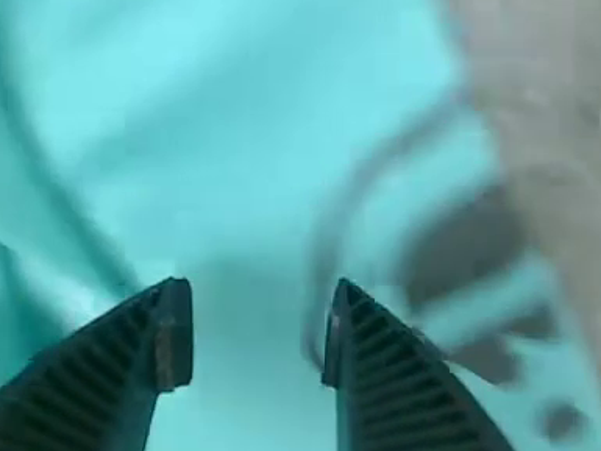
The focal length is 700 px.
[request] In this picture, how far from the camera is the spot at pixel column 114, row 144?
1) 10 inches
2) 36 inches
3) 19 inches
4) 5 inches
[reply] 4
[request] From where the camera is, is the spot at pixel column 128, row 195 the more distant one compared to the spot at pixel column 394, row 344?
1) Yes
2) No
[reply] 1
[request] How far off is the spot at pixel column 426, row 445 from the spot at pixel column 114, row 144?
1) 3 inches
2) 5 inches
3) 2 inches
[reply] 1
